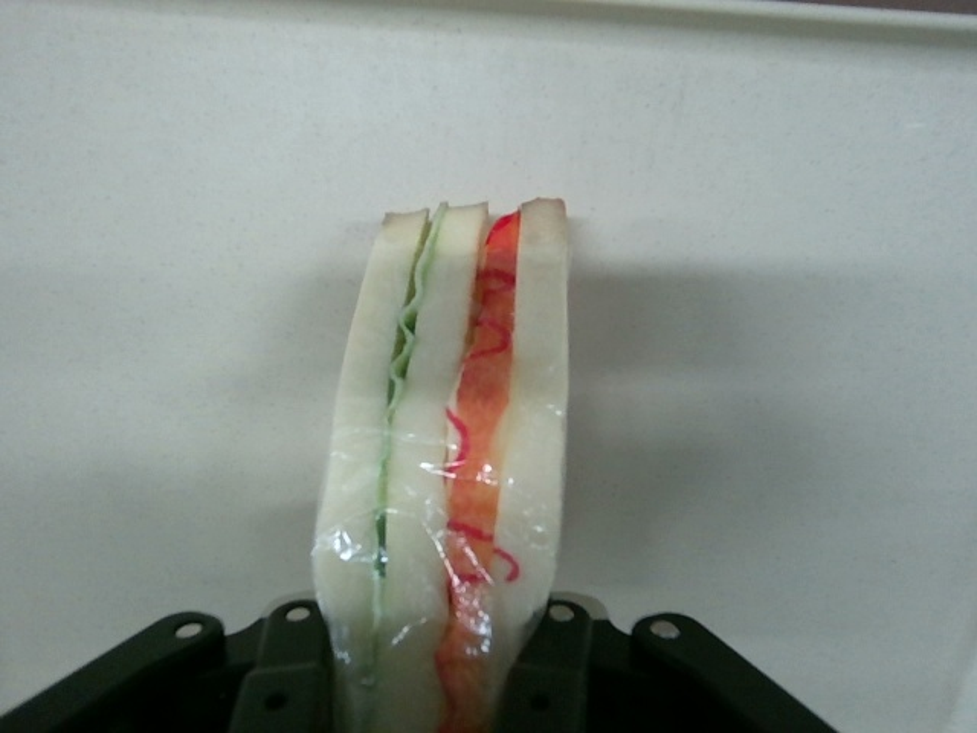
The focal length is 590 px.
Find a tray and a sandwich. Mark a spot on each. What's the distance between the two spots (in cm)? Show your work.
Tray: pixel (762, 306), depth ≈ 17.5 cm
Sandwich: pixel (443, 475), depth ≈ 11.0 cm
Gap in the image plane ≈ 9.7 cm
Depth gap = 17.5 − 11.0 = 6.5 cm
Straight-line distance = √(gap in the image plane² + depth gap²) = √(9.7² + 6.5²) = 11.7 cm
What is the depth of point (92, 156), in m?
0.16
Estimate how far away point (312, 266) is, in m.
0.17
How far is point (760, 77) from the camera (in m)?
0.16
